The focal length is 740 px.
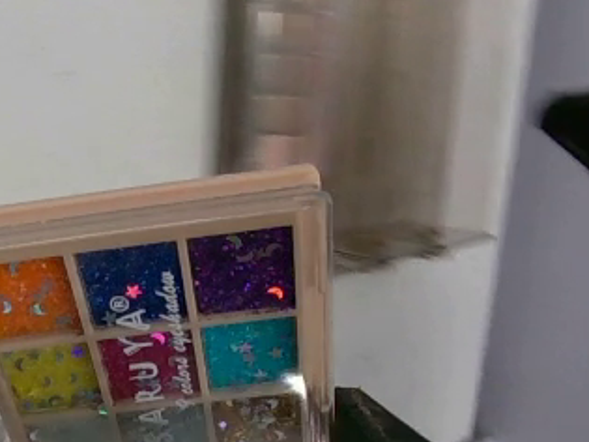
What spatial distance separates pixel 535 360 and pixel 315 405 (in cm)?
71.5

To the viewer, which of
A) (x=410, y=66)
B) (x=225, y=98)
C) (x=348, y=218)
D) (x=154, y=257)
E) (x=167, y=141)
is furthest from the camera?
(x=410, y=66)

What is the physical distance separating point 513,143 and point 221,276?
2.346 feet

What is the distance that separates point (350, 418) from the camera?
0.419 feet

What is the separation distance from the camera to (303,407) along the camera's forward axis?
0.140 meters

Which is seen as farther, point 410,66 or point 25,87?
point 410,66

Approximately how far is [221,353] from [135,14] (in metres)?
0.264

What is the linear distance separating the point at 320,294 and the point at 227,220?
2.2 centimetres

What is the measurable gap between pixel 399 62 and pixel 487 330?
0.338m

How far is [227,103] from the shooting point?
411mm

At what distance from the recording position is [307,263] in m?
0.125

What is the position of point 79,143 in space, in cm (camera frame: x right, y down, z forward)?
(-10.0, -3.6, 33.8)

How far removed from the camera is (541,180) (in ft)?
2.564

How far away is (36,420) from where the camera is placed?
0.434 feet

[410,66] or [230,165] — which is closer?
[230,165]

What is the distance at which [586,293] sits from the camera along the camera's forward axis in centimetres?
76.8

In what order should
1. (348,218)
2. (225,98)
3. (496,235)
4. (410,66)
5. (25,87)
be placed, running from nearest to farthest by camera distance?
(25,87) → (225,98) → (348,218) → (410,66) → (496,235)

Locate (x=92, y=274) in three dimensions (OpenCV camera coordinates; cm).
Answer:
(-3.4, 0.9, 11.9)

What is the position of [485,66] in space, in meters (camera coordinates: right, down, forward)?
(0.132, -0.107, 0.565)

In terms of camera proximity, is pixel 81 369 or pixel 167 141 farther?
pixel 167 141

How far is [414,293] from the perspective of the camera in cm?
63.3

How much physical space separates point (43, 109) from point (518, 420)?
0.668 m

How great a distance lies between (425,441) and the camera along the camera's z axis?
111 mm
